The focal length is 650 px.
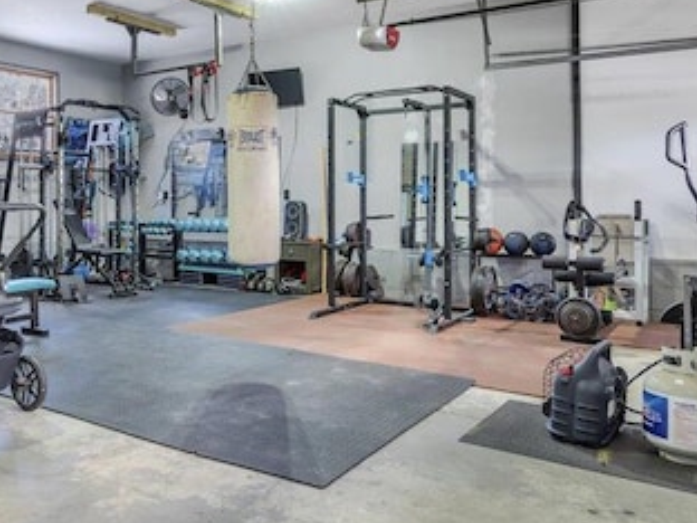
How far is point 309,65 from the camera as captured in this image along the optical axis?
30.3 ft

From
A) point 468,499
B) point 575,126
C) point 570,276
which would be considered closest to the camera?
point 468,499

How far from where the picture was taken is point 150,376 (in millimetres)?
4449

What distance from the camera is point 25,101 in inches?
346

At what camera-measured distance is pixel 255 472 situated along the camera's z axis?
3046 millimetres

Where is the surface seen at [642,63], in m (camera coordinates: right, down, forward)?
(2.99, -2.11, 7.34)

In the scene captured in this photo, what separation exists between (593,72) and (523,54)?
0.74 m

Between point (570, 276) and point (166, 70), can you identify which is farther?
point (166, 70)

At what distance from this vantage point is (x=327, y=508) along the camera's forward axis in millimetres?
2764

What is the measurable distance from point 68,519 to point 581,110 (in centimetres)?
684

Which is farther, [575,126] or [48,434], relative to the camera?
[575,126]

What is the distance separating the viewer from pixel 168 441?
10.9 ft

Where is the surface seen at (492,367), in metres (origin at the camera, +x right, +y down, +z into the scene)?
(1.01, 0.76, 5.20)

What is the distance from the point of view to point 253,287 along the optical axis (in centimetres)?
889

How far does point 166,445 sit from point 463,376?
2345 millimetres

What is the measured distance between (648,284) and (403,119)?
340 centimetres

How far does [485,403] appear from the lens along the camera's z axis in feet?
14.2

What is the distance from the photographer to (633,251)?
7.43m

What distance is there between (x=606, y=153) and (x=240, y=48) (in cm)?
526

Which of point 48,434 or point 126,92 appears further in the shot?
point 126,92

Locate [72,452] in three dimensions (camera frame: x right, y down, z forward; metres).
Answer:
(-1.38, 0.95, 3.12)

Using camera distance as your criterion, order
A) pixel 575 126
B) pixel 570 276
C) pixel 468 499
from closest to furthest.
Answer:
1. pixel 468 499
2. pixel 570 276
3. pixel 575 126

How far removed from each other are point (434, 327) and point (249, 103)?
3.41 metres
